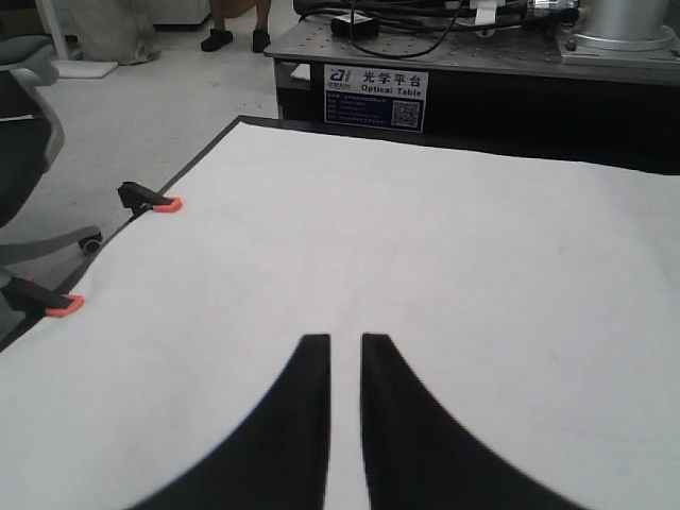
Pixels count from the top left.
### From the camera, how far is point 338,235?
396 millimeters

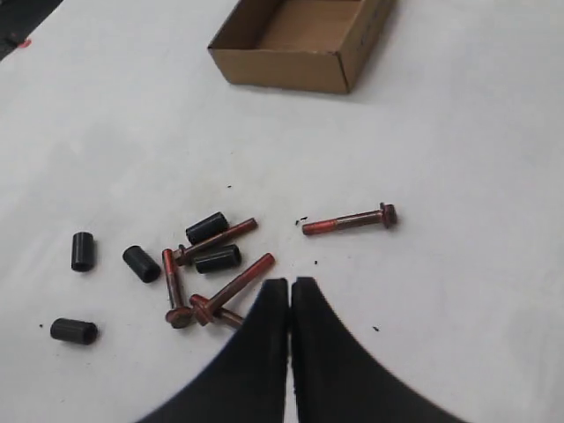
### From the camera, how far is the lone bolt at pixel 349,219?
334 millimeters

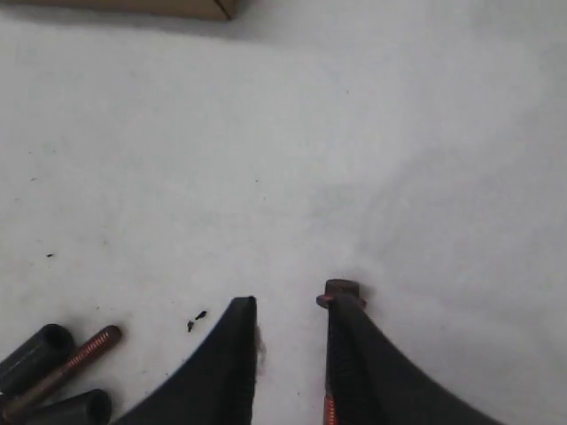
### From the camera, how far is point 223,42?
216 millimeters

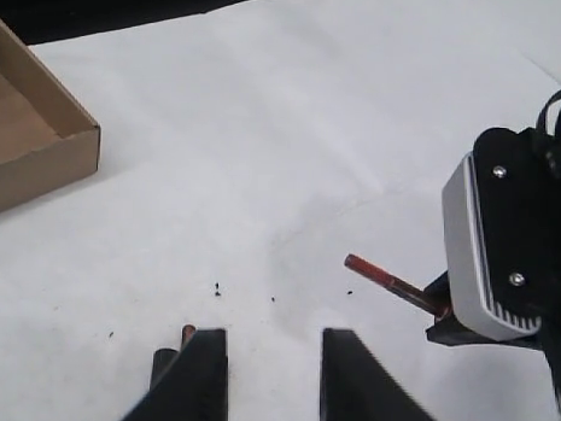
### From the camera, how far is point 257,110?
573 millimeters

